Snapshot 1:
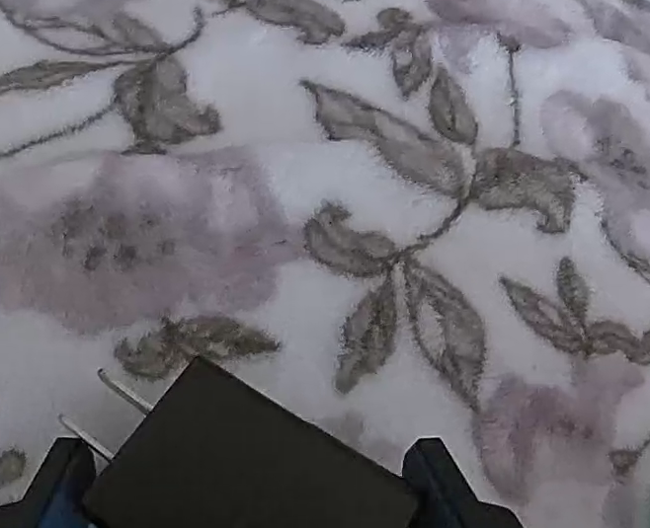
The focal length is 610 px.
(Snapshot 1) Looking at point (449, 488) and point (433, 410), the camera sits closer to point (449, 488).
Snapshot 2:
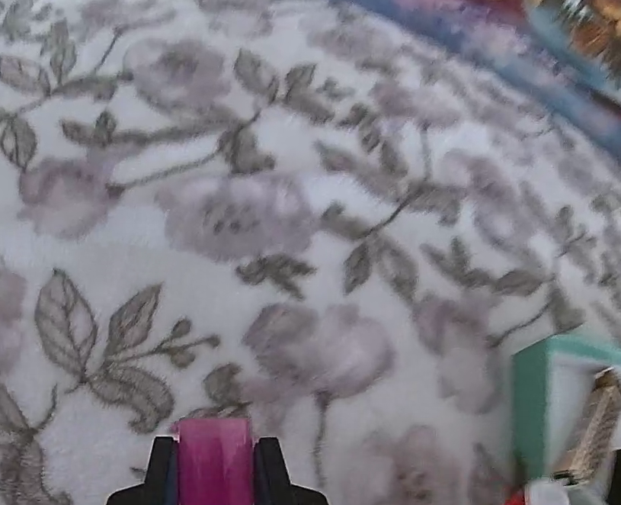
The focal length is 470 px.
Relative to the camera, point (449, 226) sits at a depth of 267 mm.
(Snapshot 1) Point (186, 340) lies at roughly 138 mm from the camera.
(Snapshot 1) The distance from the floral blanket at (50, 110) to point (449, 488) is 140 mm.
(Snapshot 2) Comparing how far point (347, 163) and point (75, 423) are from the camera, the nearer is point (75, 423).
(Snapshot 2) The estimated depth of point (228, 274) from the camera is 210 mm.
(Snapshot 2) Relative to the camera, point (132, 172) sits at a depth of 222 mm.
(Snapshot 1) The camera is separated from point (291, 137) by 169 mm.
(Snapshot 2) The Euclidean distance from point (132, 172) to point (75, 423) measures 127 mm.
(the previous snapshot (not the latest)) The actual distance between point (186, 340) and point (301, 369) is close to 28 mm.
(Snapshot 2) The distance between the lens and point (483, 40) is 368 mm.
